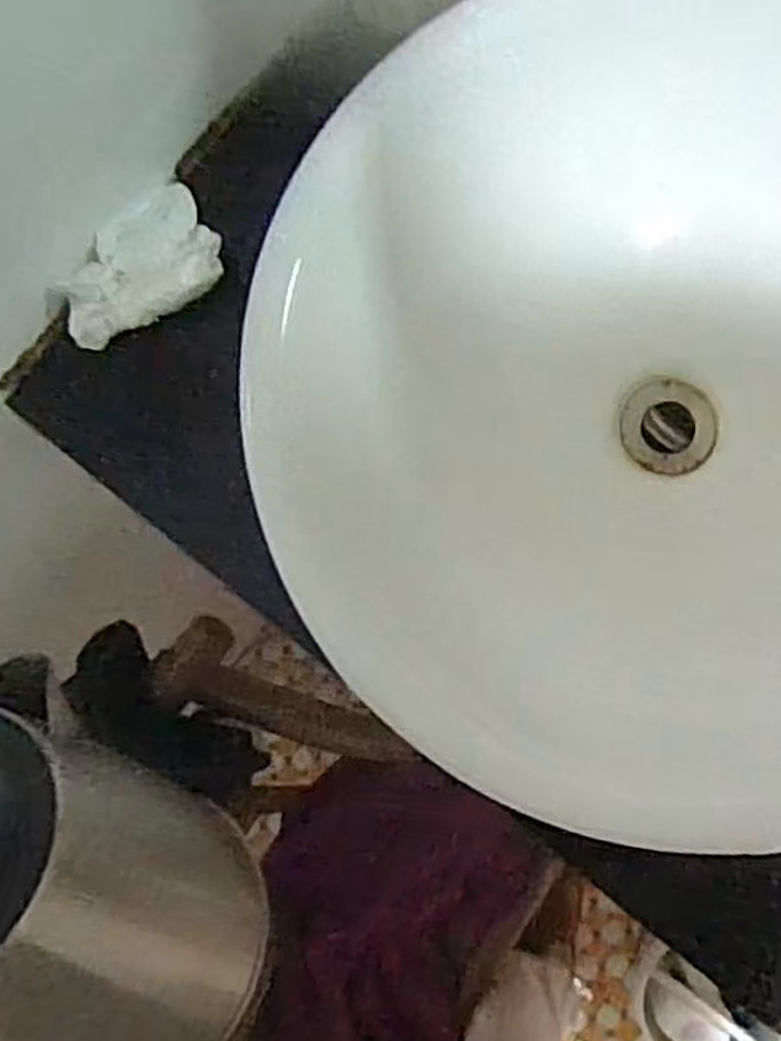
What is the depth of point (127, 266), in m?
0.505
